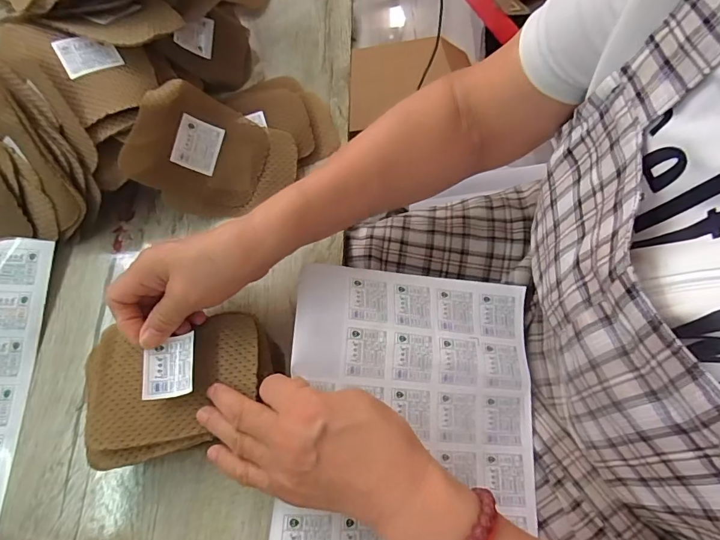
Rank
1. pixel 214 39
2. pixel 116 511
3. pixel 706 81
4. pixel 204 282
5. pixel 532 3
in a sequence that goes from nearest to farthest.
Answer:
pixel 706 81
pixel 204 282
pixel 116 511
pixel 214 39
pixel 532 3

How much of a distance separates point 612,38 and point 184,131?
1.120 feet

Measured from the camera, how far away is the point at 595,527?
1.094 ft

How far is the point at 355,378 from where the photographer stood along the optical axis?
1.165ft

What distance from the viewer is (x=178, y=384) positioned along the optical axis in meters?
0.326

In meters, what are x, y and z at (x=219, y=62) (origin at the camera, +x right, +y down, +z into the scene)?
(-0.157, -0.230, 0.498)

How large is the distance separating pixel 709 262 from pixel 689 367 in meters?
0.053

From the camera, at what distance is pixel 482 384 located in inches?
14.93

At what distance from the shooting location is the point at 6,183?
1.311 feet

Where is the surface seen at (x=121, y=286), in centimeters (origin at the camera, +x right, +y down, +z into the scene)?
(-17.1, 1.2, 32.2)

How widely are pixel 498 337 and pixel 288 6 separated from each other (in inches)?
18.50

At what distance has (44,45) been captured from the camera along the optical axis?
1.260 feet

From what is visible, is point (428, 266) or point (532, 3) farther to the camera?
point (532, 3)

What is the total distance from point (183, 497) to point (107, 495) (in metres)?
0.059

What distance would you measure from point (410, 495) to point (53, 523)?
0.938ft

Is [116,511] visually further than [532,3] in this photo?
No

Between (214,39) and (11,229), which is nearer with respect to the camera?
(11,229)

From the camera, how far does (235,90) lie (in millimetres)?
507

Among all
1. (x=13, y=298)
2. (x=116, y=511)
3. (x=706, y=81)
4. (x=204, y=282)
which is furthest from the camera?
(x=13, y=298)

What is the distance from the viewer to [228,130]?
434 millimetres

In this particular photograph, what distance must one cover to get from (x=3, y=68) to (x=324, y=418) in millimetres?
390

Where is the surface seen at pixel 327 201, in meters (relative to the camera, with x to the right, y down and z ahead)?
(-0.024, -0.052, 0.339)

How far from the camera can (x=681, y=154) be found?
21.7 cm
